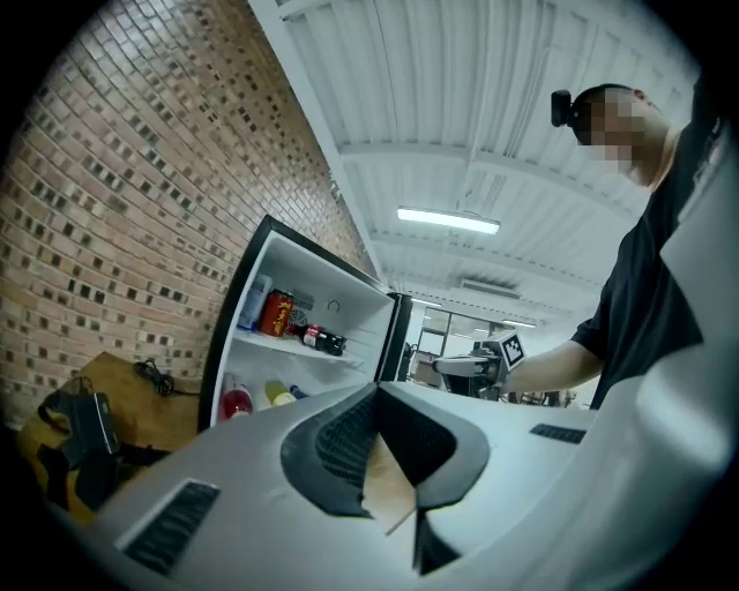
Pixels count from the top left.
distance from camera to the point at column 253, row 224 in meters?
1.05

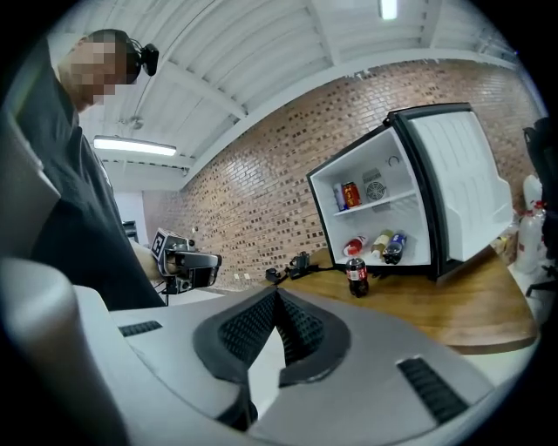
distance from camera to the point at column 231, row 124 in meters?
1.95

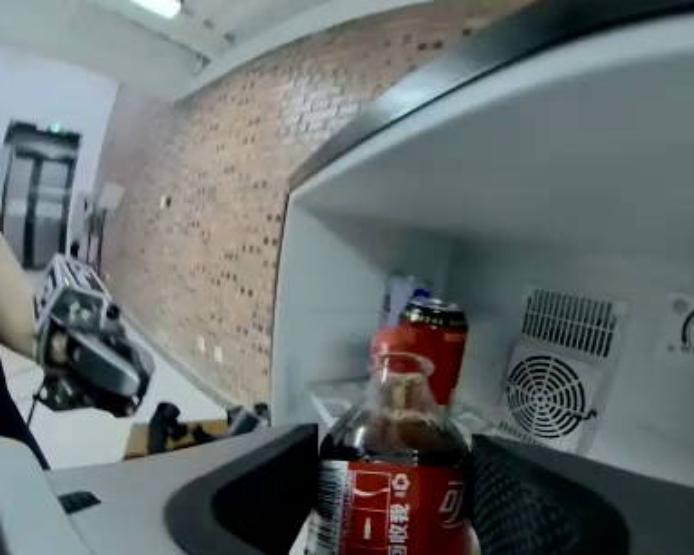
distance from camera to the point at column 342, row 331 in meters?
0.30

